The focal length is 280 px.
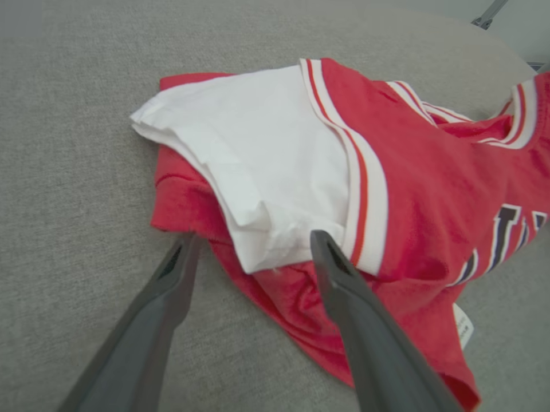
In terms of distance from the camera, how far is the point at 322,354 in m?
0.127

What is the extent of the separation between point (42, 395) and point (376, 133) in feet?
0.669

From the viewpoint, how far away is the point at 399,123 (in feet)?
0.613

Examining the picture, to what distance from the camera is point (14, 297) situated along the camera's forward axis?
103mm

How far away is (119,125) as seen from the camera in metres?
0.154

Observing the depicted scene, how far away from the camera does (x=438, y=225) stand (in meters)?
0.131

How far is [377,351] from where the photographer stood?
0.203ft

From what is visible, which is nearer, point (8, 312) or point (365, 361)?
point (365, 361)

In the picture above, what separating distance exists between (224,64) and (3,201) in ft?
0.525

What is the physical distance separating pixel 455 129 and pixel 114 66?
0.819ft

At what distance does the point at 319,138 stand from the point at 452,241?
0.274ft

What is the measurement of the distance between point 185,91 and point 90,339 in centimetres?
12.9

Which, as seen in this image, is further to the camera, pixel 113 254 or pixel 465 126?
pixel 465 126

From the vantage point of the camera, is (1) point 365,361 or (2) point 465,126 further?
(2) point 465,126

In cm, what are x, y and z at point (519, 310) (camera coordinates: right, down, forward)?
(17.2, 7.3, 19.4)

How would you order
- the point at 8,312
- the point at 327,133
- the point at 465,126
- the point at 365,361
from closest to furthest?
1. the point at 365,361
2. the point at 8,312
3. the point at 327,133
4. the point at 465,126

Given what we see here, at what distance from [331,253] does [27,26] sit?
23.7 cm

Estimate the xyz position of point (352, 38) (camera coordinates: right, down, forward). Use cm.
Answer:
(8.0, -17.3, 29.5)

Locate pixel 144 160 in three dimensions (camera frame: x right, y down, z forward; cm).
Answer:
(-7.0, -2.4, 14.8)

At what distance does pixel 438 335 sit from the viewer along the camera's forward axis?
13.3 cm

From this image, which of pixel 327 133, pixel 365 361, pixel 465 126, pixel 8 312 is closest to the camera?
pixel 365 361

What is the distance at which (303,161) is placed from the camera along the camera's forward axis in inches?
5.57

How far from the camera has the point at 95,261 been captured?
0.118m
